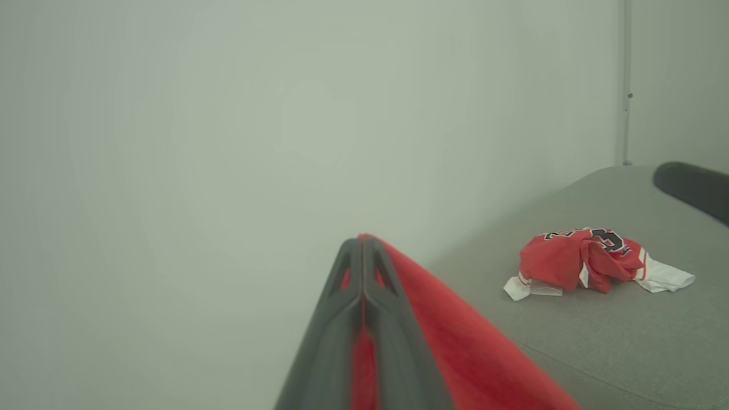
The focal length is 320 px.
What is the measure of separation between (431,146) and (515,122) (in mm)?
425

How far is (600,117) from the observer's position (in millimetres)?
1502

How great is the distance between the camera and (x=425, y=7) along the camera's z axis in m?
0.79

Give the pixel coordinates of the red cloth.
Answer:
(471,378)

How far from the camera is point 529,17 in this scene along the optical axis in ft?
3.45

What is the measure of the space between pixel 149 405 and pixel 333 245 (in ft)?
1.59

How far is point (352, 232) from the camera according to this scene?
2.583ft

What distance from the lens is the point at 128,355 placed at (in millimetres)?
542

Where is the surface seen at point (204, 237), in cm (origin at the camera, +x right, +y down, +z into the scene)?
(-29.9, 6.1, 59.4)

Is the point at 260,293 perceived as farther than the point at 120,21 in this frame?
Yes

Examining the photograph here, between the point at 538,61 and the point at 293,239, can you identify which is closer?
the point at 293,239

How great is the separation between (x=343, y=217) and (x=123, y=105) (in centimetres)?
46.4

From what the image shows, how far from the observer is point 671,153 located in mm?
1301

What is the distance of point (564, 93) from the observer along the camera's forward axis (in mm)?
1290

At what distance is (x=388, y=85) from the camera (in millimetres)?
771

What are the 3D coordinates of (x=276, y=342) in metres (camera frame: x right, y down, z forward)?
(-0.202, 0.318, 0.713)

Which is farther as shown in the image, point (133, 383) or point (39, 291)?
point (133, 383)

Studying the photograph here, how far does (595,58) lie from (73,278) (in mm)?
1881
